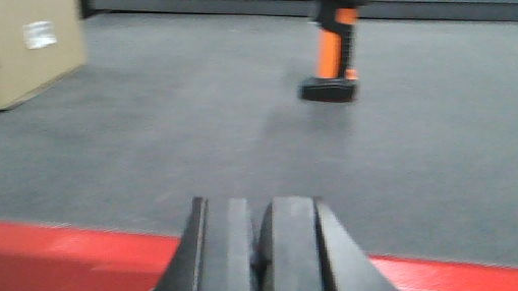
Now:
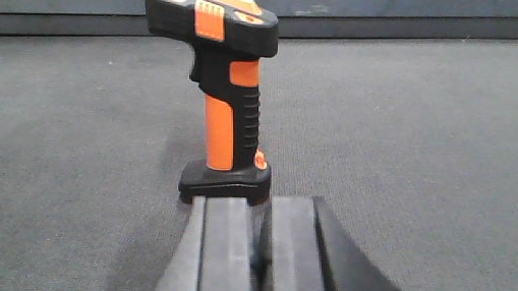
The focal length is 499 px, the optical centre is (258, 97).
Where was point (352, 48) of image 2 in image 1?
[418, 25]
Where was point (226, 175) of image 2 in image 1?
[329, 81]
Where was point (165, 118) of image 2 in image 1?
[281, 60]
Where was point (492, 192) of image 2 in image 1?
[503, 101]
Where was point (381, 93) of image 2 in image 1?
[437, 52]
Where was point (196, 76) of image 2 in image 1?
[317, 17]
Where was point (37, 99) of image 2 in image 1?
[191, 47]
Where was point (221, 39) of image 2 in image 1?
out of view
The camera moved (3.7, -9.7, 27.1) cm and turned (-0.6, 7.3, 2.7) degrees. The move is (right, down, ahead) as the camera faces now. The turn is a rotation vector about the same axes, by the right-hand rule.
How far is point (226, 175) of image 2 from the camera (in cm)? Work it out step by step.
In image 1: (329, 81)
Lens distortion: small
Corrected for the turn = (329, 81) rotated by (0.6, -7.3, -2.7) degrees = (264, 74)
Shift in y = 74 - 175 = -101 px
Pixels from centre = 74 - 97 = -23 px
Depth = (focal length * move down - pixels from centre * move ahead) / shift = (499 * (-9.7) - (-23) * 27.1) / (-101) = (-4840.3 - (-623.3)) / (-101) = -4217 / (-101) = 41.8 cm
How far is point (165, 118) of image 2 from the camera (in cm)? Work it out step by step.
In image 1: (281, 60)
Lens distortion: small
Corrected for the turn = (281, 60) rotated by (0.6, -7.3, -2.7) degrees = (215, 55)
Shift in y = 55 - 118 = -63 px
Pixels from centre = 55 - 97 = -42 px
Depth = (focal length * move down - pixels from centre * move ahead) / shift = (499 * (-9.7) - (-42) * 27.1) / (-63) = (-4840.3 - (-1138.2)) / (-63) = -3702.1 / (-63) = 58.8 cm
